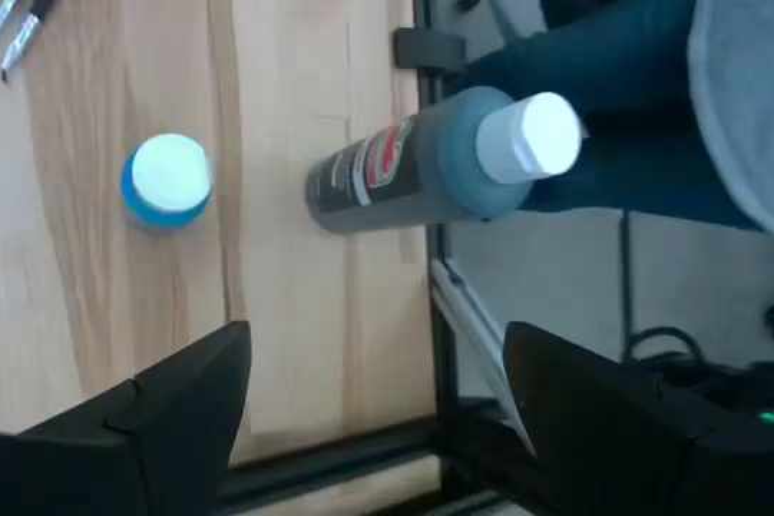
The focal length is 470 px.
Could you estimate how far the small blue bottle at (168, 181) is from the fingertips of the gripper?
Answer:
It's 9.7 cm.
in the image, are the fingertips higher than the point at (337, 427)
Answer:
Yes.
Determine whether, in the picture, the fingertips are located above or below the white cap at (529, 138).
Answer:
In the picture, the fingertips are below the white cap at (529, 138).
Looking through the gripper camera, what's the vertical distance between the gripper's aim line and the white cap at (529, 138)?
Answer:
Go 4.2 cm up.
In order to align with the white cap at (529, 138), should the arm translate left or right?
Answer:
I'd say right.
